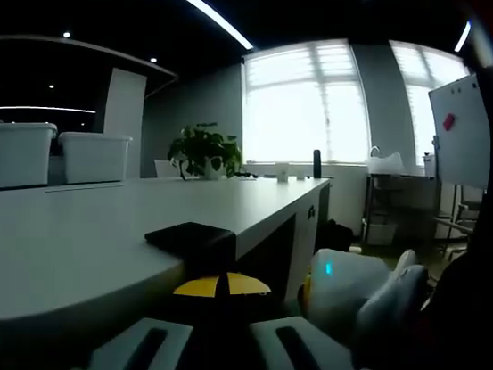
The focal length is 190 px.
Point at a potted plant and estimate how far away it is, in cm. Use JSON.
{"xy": [201, 148], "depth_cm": 98.1}
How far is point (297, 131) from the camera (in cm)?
221.2
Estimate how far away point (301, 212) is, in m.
0.38
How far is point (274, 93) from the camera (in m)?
2.36
